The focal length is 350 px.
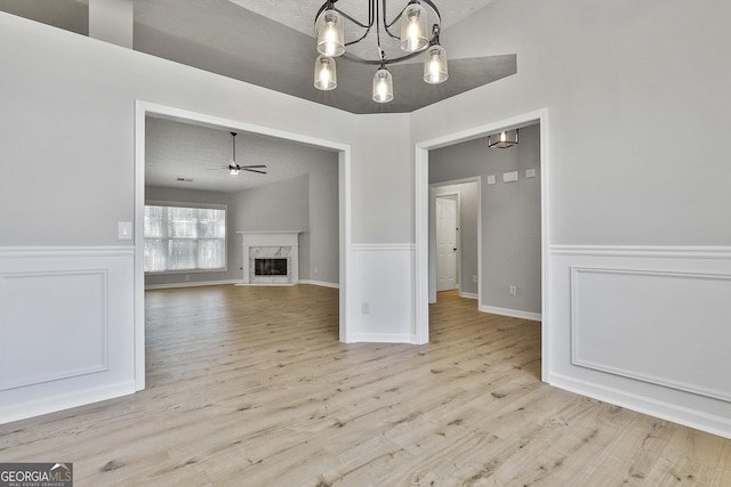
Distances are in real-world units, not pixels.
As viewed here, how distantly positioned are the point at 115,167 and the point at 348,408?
2313mm

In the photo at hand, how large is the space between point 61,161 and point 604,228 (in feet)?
12.0

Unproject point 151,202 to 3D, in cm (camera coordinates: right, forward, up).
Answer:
(-550, 888, 106)

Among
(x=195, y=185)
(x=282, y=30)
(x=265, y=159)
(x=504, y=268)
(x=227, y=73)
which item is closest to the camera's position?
(x=282, y=30)

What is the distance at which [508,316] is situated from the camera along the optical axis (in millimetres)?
4949

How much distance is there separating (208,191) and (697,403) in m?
10.2

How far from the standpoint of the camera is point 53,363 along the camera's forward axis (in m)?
2.22

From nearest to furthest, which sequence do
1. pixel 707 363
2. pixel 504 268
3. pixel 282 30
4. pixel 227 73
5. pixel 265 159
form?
pixel 707 363 → pixel 282 30 → pixel 227 73 → pixel 504 268 → pixel 265 159

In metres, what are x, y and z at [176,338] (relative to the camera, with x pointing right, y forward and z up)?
(-2.17, 3.96, -1.09)

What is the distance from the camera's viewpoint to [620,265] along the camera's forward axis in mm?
2289

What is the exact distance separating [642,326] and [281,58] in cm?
419

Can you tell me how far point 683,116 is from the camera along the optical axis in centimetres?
204

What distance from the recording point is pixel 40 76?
2.19 metres

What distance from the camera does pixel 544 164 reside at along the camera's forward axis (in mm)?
2662

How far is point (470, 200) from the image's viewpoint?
22.6ft

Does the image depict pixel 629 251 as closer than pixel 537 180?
Yes

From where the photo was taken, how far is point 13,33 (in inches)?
83.2

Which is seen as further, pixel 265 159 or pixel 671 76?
pixel 265 159

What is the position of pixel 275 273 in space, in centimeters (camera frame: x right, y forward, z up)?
(-242, 934, -80)

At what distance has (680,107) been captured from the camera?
2051mm

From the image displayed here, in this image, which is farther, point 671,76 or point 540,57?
point 540,57

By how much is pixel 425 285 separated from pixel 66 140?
3.17m

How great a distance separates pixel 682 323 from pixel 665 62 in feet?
5.19
